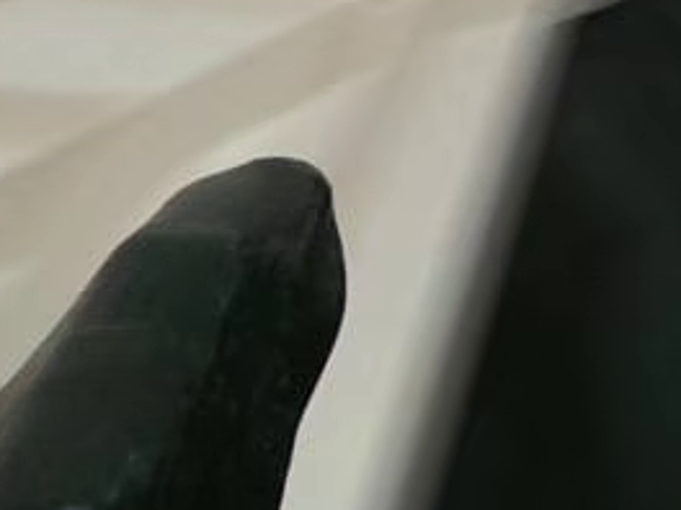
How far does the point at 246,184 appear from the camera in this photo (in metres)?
0.095

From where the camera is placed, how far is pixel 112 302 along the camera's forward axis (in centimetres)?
7.3

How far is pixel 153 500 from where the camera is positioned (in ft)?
0.200

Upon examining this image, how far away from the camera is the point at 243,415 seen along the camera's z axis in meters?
0.072

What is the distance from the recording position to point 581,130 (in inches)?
15.51

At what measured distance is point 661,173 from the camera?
0.367 meters

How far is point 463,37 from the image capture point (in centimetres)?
40.7

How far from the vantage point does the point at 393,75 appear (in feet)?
1.316

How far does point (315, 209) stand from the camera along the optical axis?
0.302ft
